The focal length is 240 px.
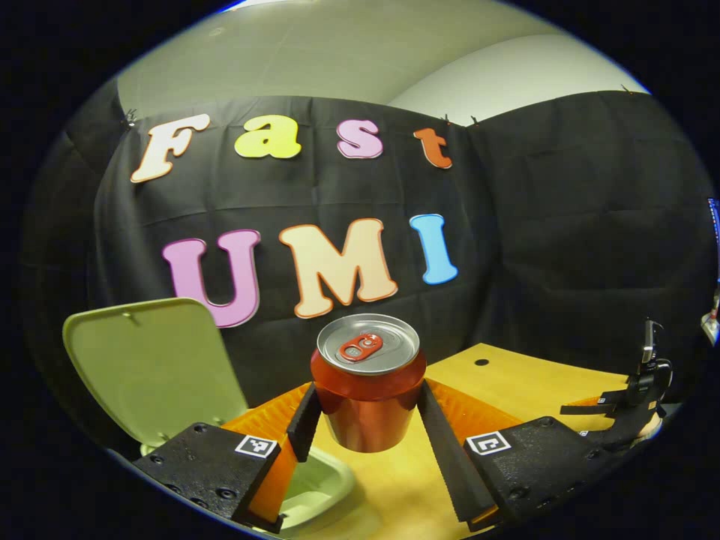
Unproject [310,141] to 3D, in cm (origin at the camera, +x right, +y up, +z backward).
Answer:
(-17.4, 50.7, -71.2)

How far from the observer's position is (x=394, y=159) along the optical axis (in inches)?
32.46

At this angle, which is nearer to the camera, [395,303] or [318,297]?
[318,297]

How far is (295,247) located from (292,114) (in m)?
0.600

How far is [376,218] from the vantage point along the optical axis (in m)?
0.757

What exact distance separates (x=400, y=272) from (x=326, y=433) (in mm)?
582

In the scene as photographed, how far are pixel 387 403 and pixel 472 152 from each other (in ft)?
4.159

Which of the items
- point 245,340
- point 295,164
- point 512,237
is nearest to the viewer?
point 245,340

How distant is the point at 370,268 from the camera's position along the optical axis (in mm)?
723

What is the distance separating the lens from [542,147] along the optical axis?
634mm

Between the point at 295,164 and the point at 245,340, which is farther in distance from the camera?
the point at 295,164

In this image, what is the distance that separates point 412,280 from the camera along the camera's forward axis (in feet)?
2.540

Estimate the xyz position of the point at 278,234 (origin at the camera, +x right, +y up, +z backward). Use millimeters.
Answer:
(-226, 112, -632)

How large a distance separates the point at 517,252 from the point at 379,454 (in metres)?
0.945

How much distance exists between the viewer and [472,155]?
963 millimetres

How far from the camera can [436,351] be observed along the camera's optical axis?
2.591 feet

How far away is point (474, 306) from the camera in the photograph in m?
0.861

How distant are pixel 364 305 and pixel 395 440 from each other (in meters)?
0.591

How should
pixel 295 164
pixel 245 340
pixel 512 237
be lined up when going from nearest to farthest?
pixel 245 340
pixel 295 164
pixel 512 237

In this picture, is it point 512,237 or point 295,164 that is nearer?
point 295,164

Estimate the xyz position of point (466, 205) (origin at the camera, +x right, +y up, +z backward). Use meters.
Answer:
(0.438, 0.304, -0.890)

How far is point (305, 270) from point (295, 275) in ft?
0.110

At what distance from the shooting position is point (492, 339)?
2.937 ft
